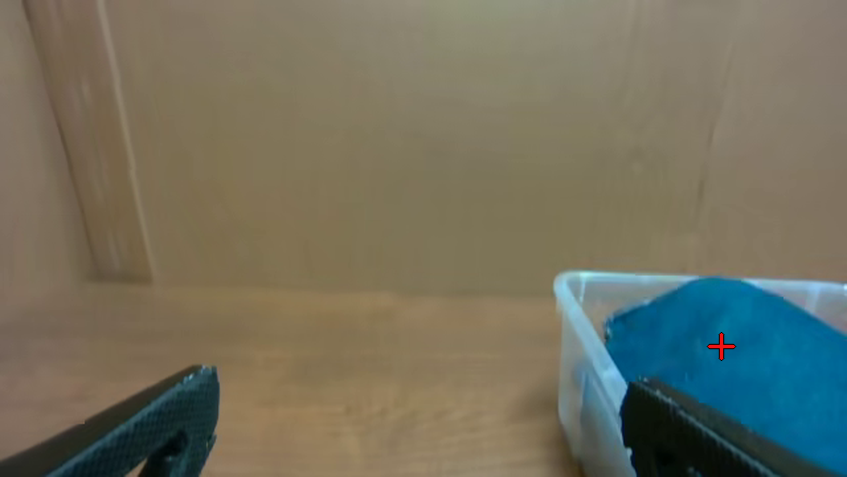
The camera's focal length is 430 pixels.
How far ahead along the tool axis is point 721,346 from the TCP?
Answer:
Around 0.163 meters to go.
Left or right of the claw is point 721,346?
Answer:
Right for point 721,346.
